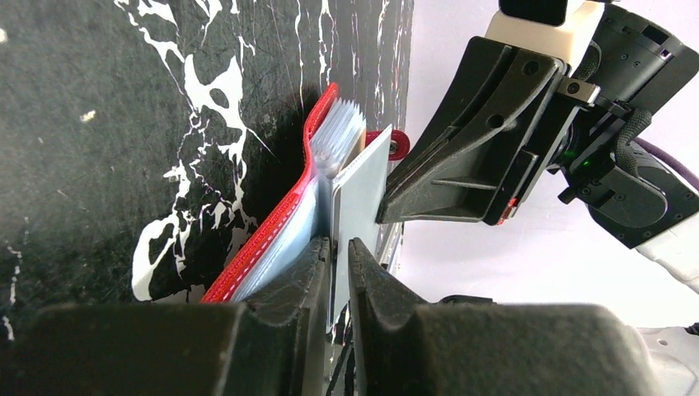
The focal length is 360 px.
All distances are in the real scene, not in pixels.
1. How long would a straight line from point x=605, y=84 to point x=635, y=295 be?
57.5 centimetres
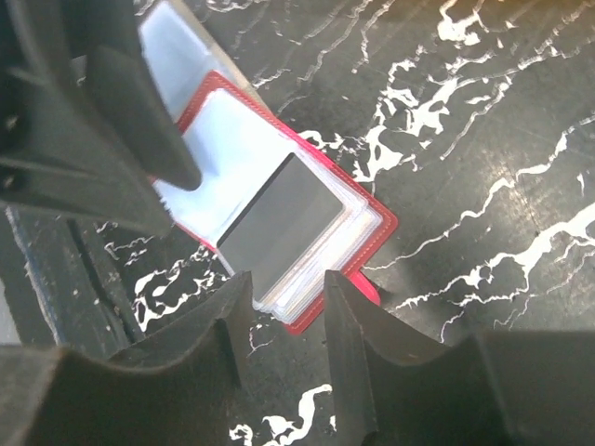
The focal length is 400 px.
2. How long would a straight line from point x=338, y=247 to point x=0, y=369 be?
21.5 centimetres
